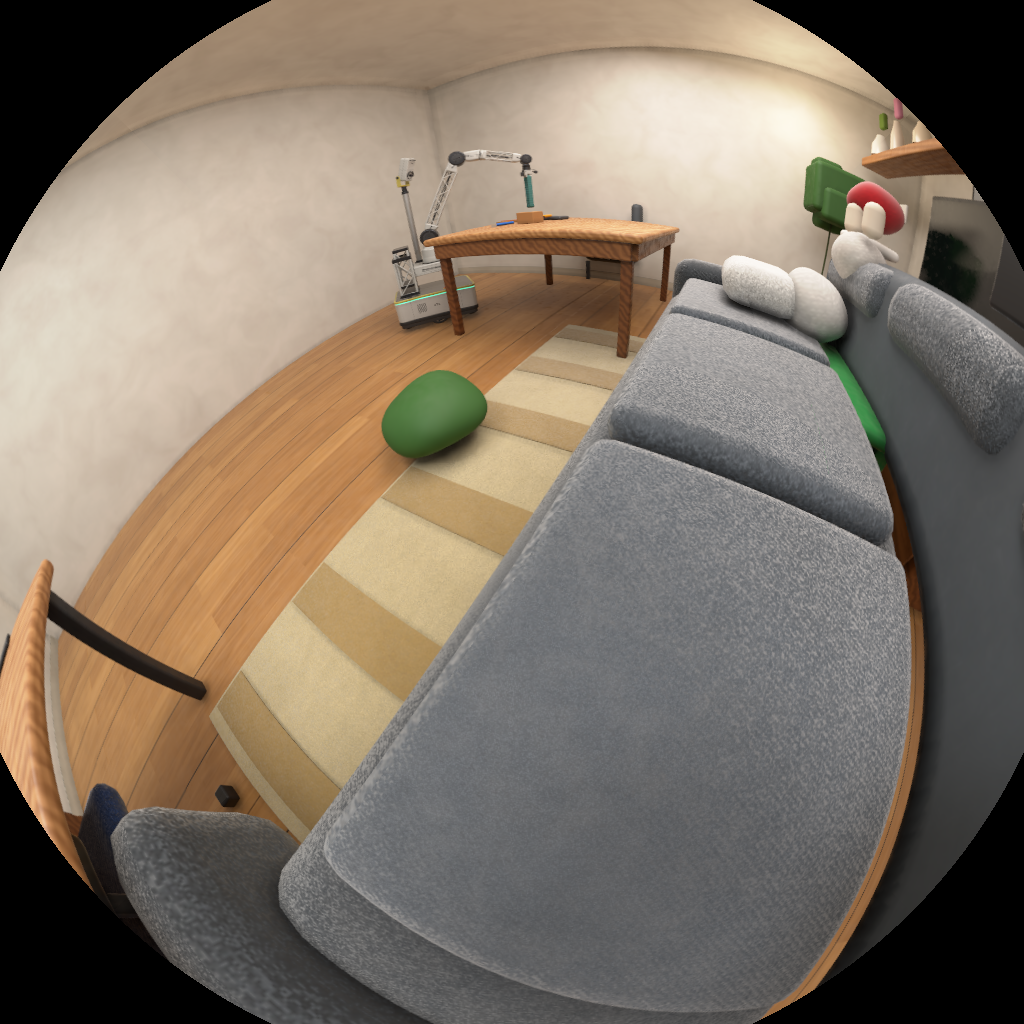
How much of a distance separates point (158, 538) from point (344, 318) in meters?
2.665

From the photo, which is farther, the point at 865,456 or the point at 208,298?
the point at 208,298

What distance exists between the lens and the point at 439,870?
0.175 m

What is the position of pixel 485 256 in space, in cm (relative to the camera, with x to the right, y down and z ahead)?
(-33.8, -325.9, 349.3)

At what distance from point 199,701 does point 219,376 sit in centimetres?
254.0

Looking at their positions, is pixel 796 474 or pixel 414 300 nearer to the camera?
pixel 796 474

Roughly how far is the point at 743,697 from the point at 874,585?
0.290m

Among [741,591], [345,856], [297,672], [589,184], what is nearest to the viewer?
[345,856]

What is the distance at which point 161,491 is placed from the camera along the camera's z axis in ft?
5.253

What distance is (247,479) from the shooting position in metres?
1.458

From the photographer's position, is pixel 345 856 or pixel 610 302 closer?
pixel 345 856

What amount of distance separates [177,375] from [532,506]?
9.575 ft

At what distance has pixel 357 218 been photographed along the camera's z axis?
7.471ft

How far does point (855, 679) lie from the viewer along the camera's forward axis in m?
0.213

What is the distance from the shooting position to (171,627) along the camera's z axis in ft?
2.993

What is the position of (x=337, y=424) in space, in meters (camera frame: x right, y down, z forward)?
(-0.940, -0.471, 1.631)

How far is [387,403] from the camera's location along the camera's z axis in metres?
1.685

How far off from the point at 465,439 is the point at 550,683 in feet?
3.917

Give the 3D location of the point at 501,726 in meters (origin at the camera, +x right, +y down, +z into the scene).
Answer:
(-0.009, 0.193, 0.265)

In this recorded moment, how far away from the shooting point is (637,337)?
1906mm

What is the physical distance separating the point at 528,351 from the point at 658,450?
1612 millimetres

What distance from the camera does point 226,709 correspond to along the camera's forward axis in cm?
69.8

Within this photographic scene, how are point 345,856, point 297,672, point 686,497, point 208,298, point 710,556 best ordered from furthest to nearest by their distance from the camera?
point 208,298, point 297,672, point 686,497, point 710,556, point 345,856
